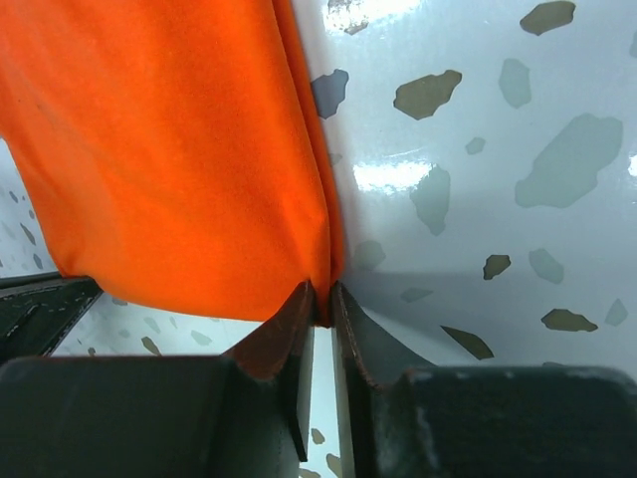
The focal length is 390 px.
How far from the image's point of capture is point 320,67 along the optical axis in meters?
0.119

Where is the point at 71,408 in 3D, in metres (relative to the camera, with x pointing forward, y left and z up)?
(0.031, 0.021, -0.013)

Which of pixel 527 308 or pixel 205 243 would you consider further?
pixel 205 243

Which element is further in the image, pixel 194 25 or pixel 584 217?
pixel 194 25

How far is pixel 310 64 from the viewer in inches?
4.72

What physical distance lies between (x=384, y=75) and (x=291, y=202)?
0.052m

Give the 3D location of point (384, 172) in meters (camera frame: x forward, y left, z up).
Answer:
(0.122, -0.018, 0.023)

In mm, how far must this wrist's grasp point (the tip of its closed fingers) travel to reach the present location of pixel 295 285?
11

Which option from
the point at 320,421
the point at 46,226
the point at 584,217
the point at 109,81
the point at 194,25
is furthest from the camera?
the point at 46,226

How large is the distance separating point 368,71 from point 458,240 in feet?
0.185

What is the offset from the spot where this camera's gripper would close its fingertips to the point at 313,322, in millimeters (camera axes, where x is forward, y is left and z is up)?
(-6, 4, -10)

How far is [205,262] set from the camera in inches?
6.73

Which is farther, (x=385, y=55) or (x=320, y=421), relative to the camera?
(x=320, y=421)

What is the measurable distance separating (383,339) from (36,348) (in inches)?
9.46

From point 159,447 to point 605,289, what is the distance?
4.46 inches

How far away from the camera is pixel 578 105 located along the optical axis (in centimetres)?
9.0

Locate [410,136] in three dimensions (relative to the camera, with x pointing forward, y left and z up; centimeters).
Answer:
(11.3, -2.4, 3.1)

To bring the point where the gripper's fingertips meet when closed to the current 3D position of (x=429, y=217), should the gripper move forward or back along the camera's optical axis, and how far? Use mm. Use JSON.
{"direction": "back", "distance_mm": 29}

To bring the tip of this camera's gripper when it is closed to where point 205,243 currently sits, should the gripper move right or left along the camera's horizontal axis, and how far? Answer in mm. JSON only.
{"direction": "left", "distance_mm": 50}

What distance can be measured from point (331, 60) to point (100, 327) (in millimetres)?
283

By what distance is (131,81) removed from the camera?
0.148 meters

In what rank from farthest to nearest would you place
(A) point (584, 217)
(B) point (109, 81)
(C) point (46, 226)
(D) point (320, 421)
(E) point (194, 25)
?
(C) point (46, 226) > (D) point (320, 421) > (B) point (109, 81) > (E) point (194, 25) > (A) point (584, 217)

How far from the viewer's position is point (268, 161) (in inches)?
5.35

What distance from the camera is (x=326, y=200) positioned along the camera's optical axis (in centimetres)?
13.8

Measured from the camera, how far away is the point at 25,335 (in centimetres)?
23.0

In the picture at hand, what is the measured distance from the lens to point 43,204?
0.232 metres

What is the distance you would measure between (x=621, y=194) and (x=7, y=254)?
0.435 meters
